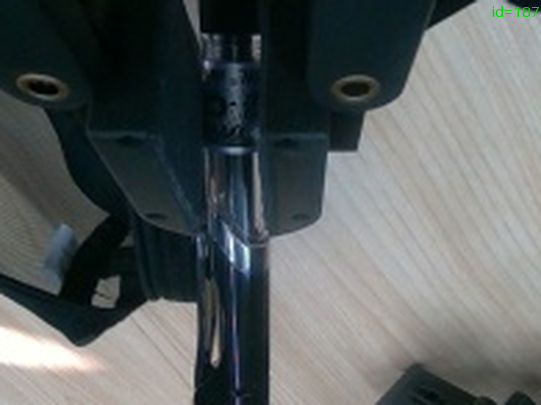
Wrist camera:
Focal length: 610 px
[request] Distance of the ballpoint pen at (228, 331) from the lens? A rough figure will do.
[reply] 0.12 metres.
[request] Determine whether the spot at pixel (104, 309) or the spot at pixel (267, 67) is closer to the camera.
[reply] The spot at pixel (267, 67).
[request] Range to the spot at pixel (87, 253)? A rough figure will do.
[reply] 0.21 metres.
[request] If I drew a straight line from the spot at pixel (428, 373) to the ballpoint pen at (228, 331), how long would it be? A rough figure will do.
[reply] 0.16 metres.
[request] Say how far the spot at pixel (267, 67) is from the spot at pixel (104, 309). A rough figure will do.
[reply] 0.12 metres.
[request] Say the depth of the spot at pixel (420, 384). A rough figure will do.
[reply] 0.25 metres.
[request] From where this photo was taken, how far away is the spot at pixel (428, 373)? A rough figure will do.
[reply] 0.26 metres.
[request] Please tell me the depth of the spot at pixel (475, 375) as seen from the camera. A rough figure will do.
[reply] 0.27 metres.
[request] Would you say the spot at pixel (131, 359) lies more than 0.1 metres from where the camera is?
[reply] Yes.
